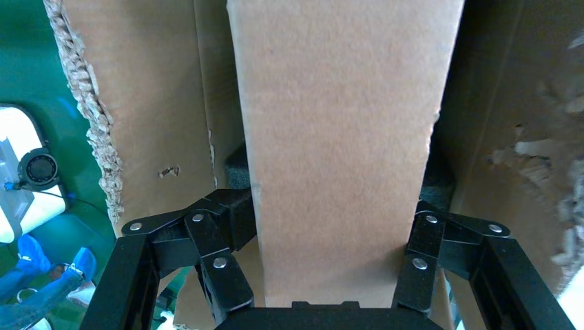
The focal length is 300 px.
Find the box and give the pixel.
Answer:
(345, 137)

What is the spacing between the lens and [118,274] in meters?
0.089

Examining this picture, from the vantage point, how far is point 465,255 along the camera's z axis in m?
0.114
